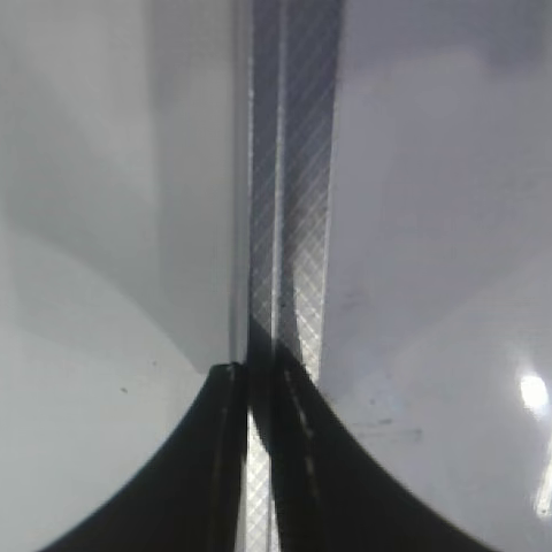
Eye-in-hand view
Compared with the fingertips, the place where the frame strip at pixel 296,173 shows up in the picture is higher.
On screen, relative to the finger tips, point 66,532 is lower.
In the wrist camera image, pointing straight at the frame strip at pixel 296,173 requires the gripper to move up.
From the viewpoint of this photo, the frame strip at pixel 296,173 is 0.110 m away.
